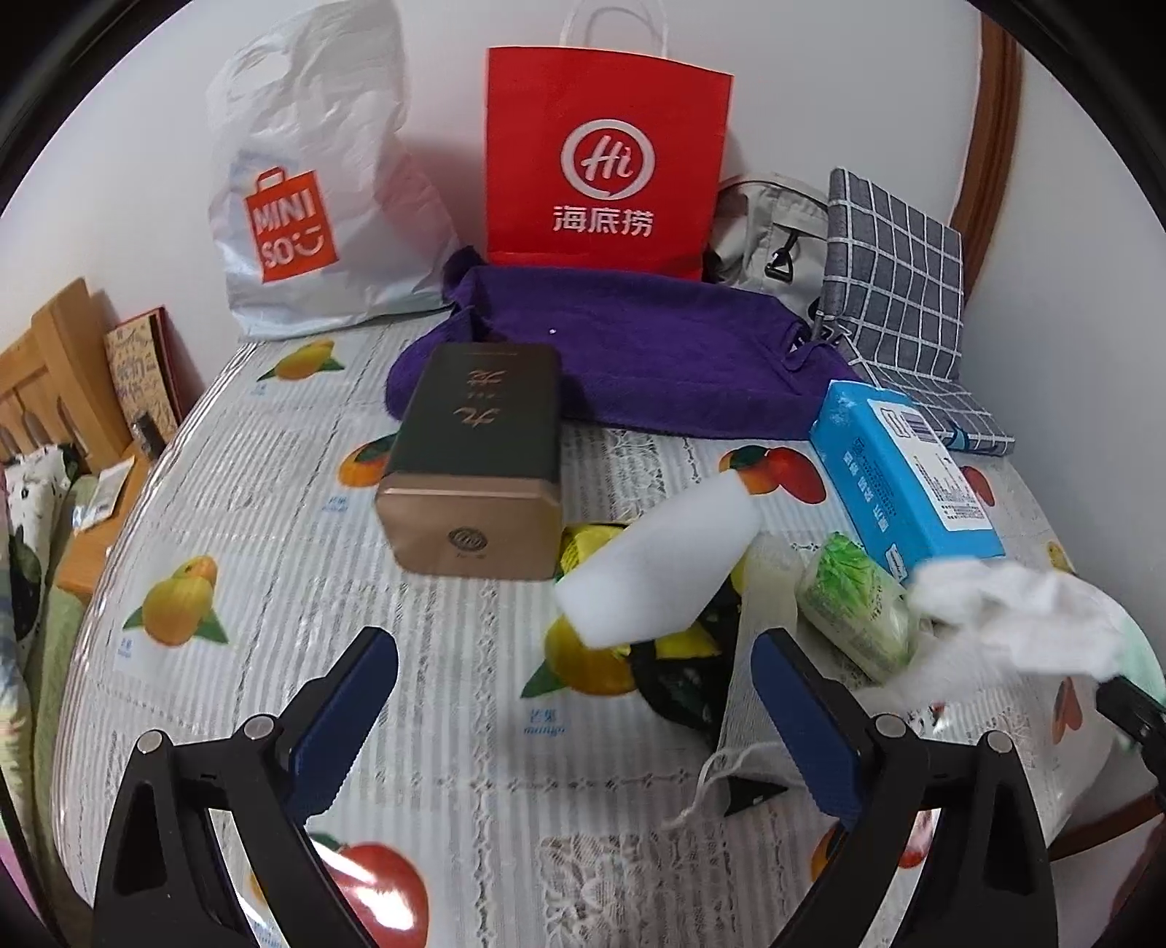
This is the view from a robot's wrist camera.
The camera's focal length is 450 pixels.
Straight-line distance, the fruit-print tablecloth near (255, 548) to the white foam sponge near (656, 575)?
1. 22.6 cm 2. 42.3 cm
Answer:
1
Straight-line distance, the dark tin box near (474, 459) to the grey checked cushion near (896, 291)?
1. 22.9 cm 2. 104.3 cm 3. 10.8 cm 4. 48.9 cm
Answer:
4
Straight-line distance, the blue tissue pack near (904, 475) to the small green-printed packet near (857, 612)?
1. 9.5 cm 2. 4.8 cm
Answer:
1
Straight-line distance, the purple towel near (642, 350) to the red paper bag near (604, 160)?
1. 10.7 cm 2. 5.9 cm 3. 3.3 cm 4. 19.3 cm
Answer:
4
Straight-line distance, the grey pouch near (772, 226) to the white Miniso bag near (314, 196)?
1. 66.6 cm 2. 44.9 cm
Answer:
2
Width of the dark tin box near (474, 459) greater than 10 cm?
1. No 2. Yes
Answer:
1
